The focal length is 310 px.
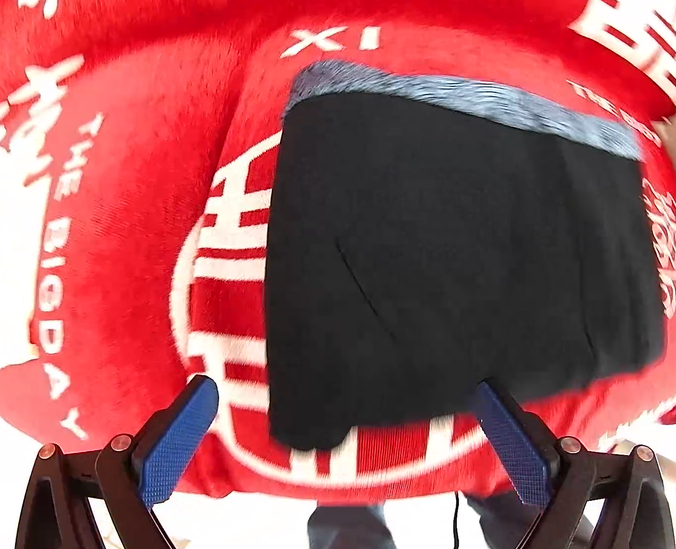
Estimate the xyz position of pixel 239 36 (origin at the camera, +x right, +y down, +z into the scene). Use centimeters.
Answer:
(-11.7, -28.6, 27.0)

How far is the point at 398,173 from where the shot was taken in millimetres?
137

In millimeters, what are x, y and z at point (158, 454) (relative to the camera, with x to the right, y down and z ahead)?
(-50, 49, 63)

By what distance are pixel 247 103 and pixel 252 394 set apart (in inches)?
10.32

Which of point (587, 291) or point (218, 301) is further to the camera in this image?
point (218, 301)

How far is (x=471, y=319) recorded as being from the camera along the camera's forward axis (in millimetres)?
132

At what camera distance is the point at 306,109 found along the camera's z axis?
0.460 feet

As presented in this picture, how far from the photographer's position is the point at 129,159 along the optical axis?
0.733 feet

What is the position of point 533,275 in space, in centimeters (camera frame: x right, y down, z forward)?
(10.3, -0.1, 13.8)

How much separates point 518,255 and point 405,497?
0.699ft

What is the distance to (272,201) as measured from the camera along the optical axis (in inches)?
5.55

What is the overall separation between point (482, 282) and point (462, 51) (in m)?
0.283

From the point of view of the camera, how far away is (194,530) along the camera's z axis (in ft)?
2.250

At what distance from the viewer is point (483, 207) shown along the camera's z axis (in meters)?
0.141

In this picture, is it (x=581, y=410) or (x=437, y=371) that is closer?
(x=437, y=371)

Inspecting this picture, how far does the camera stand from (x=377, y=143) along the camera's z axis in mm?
137

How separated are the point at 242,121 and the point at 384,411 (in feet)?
0.868

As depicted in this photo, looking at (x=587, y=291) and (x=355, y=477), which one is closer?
(x=587, y=291)

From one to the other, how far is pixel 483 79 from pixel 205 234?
0.998 feet

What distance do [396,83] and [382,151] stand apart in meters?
0.042

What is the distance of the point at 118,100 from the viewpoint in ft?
0.777
